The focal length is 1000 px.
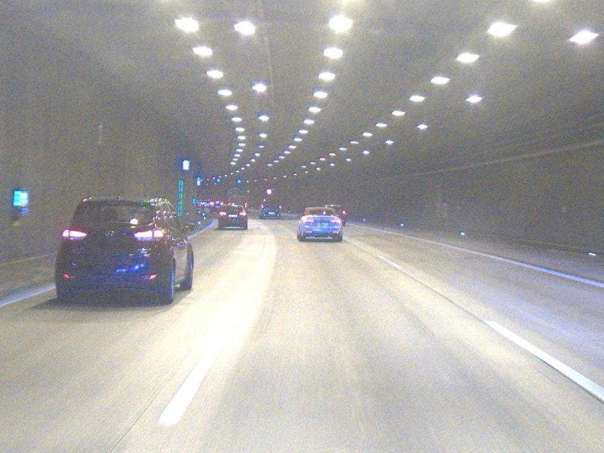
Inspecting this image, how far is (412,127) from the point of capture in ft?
150

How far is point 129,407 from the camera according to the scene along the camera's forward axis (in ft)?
25.5

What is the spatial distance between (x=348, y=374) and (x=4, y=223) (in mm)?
13453

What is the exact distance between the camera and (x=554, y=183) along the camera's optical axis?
3842 centimetres

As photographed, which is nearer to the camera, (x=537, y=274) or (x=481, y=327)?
(x=481, y=327)

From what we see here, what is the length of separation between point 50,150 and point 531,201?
2331 cm

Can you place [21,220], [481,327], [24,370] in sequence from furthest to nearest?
[21,220]
[481,327]
[24,370]

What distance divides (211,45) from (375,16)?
580 cm

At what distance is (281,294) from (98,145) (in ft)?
49.0

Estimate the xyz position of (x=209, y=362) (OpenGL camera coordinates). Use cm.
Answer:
(-90, -127, -996)

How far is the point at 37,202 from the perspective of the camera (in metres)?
23.6

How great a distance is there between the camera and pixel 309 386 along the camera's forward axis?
8605 millimetres

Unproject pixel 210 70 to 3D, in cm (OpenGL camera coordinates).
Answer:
(-257, 419, -2827)

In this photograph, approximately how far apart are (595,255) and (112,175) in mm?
15618

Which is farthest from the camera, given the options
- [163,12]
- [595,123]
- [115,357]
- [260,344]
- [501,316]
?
[595,123]

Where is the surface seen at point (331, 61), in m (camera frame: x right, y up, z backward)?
(0.78, 4.13, -26.29)

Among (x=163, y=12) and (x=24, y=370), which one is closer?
(x=24, y=370)

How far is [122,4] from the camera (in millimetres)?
19771

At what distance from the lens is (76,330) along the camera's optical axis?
41.0 feet

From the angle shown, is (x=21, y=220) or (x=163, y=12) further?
(x=21, y=220)

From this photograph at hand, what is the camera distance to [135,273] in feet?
45.1

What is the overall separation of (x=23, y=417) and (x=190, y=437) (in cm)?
143

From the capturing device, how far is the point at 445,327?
12.9 meters
